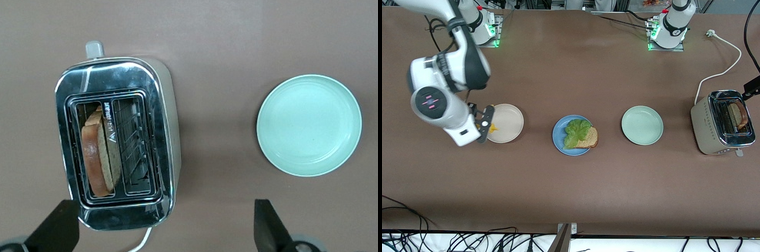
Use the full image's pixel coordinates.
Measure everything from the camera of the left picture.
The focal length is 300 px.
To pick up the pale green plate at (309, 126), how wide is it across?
0.201 m.
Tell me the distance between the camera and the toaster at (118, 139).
0.427 m.
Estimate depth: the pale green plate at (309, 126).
0.581 m.
